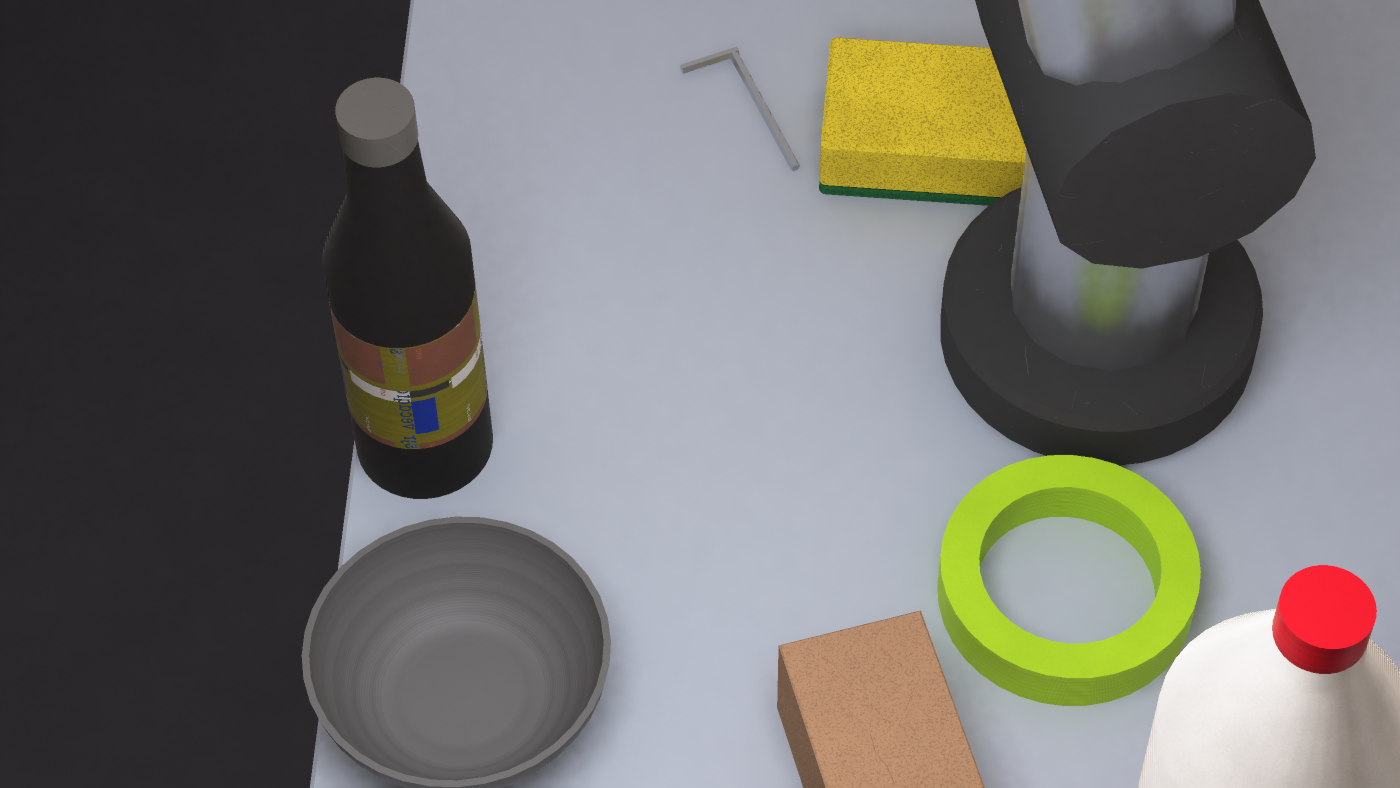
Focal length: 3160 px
### Depth reading at point 1244,246? (in m)
Looks like 1.44 meters.

### Depth reading at the sponge at 918,124? (in m)
Looks like 1.44 meters.

### Depth reading at the bowl at 456,654? (in m)
Looks like 1.32 meters.

### Depth reading at point 759,143? (in m)
Looks like 1.48 meters.

### Depth reading at the hex key at 753,93? (in m)
Looks like 1.49 meters.

### Depth reading at point 913,63? (in m)
Looks like 1.46 meters.

